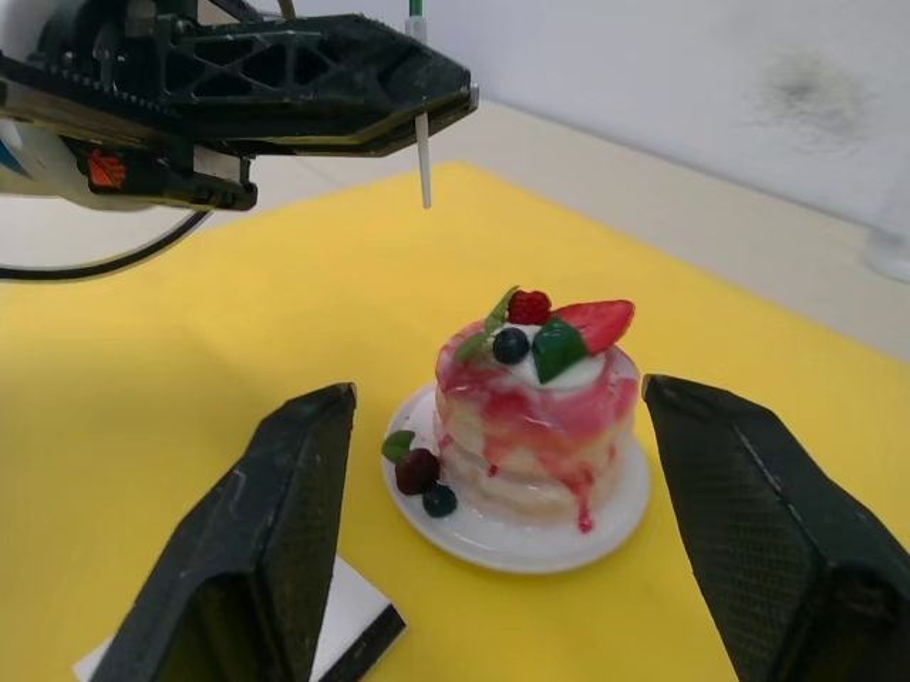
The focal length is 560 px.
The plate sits 221 millimetres from the camera.
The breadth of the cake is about 79 millimetres.
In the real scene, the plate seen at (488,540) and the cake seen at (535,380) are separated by 68 millimetres, point to point.
